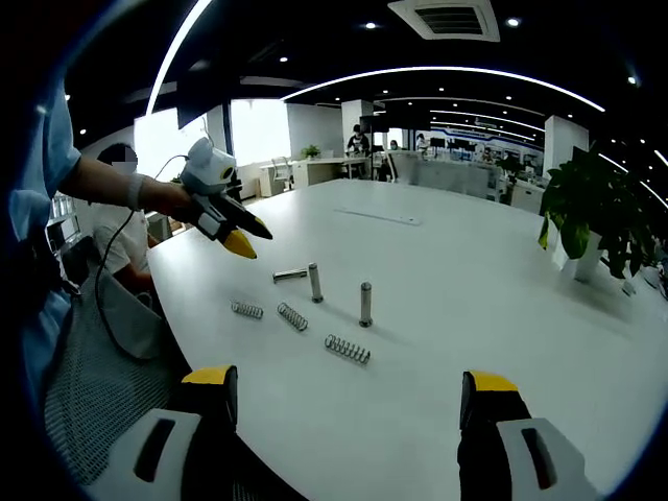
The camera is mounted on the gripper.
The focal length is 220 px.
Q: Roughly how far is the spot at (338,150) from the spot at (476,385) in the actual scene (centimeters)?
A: Somewhere around 659.7 cm.
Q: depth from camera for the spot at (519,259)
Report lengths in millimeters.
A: Looks like 391 mm.
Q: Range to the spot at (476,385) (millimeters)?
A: Close to 75 mm.
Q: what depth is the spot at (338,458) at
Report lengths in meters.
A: 0.132 m or so.
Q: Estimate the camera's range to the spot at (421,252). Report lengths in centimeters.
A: 43.6 cm.
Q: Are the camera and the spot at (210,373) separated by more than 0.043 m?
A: Yes
